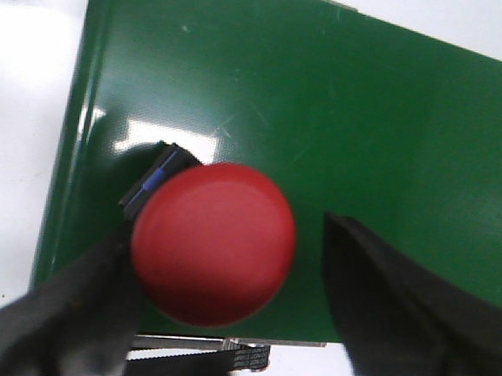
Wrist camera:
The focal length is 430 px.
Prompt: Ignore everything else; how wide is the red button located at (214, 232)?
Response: 0.038 m.

